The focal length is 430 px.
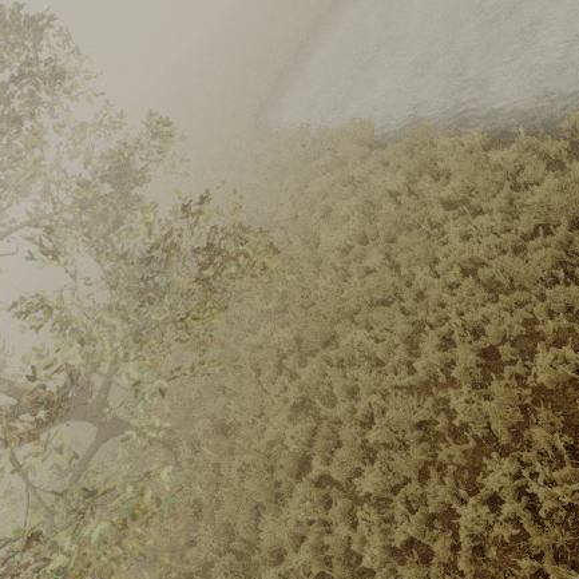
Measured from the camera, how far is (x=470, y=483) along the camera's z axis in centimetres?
618

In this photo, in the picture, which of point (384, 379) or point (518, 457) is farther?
point (384, 379)

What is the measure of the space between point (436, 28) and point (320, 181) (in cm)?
686

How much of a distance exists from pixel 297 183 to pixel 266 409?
22.6ft

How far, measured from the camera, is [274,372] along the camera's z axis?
9.86m

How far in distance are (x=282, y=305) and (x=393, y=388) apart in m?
3.96

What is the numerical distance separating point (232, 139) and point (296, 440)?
14172mm

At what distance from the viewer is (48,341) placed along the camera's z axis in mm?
21599

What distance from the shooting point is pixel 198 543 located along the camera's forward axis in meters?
8.67

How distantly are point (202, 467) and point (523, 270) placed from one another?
7.14m

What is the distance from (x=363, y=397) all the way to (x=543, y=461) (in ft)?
9.13

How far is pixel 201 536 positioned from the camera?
26.7 feet

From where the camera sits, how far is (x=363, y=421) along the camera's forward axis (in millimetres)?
7778

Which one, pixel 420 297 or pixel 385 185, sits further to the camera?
pixel 385 185

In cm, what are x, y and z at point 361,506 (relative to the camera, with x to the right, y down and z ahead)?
(113, 334, 709)

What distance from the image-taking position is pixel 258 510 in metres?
8.39

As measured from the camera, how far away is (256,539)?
8135 mm

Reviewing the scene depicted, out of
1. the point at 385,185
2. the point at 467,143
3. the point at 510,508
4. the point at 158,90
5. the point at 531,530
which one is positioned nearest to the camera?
the point at 531,530

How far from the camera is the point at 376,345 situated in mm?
7916

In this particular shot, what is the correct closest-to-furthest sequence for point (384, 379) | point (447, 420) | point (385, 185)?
1. point (447, 420)
2. point (384, 379)
3. point (385, 185)

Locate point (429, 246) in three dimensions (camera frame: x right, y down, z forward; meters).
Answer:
(2.77, -0.88, 8.40)

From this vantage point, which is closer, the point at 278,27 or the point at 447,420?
the point at 447,420

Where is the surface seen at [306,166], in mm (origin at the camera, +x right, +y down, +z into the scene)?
(526, -3762, 12611)
